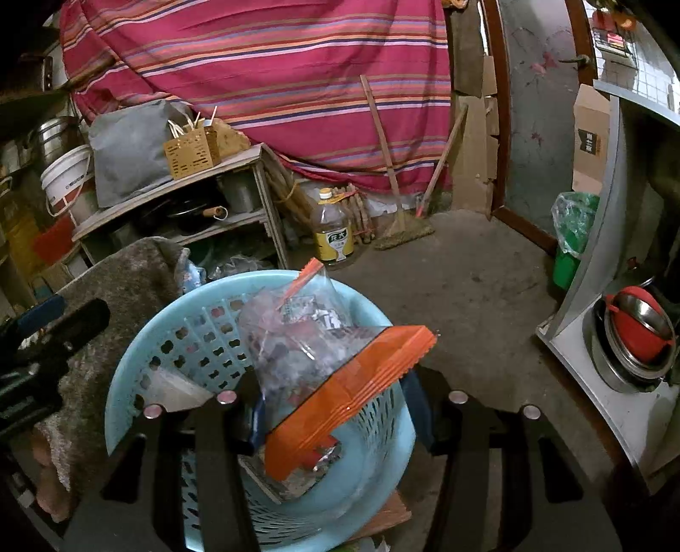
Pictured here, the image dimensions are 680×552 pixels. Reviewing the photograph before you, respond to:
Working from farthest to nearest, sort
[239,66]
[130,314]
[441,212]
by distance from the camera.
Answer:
[441,212], [239,66], [130,314]

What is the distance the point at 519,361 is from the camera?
64.6 centimetres

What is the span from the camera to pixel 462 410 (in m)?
0.07

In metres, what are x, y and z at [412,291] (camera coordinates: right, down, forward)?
(0.271, 0.048, 0.968)

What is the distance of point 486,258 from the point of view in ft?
3.48

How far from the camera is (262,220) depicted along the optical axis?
806 millimetres

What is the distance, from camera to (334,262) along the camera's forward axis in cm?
111.7

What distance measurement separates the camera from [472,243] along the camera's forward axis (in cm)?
116.6

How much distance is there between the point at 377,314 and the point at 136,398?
0.23m

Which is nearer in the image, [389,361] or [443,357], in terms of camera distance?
[389,361]

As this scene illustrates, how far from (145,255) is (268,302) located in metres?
0.40

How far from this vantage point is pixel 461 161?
127.7cm

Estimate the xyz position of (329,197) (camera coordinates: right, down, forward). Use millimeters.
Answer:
(-47, -318, 982)

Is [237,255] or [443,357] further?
[237,255]

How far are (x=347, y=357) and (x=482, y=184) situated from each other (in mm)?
1546

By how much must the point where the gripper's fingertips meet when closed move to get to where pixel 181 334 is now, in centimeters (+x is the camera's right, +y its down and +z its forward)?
(-17.0, 2.2, 10.7)

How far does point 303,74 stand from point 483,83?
0.94 metres

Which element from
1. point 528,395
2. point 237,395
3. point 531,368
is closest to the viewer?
point 237,395

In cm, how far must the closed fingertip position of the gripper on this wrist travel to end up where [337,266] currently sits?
99.9

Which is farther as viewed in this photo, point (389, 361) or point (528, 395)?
point (528, 395)

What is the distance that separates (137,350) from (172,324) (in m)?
0.05

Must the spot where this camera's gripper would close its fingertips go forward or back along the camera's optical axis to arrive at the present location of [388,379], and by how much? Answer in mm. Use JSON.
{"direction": "back", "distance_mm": 39}

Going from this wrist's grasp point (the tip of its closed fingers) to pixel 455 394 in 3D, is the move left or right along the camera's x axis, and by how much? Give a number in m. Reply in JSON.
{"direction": "right", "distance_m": 0.036}

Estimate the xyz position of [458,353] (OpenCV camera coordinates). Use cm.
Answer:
(35.9, 22.9, 72.5)

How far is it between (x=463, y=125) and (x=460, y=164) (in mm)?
232

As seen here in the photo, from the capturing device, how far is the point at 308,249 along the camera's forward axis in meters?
1.22

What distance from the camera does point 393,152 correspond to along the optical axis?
1173 mm
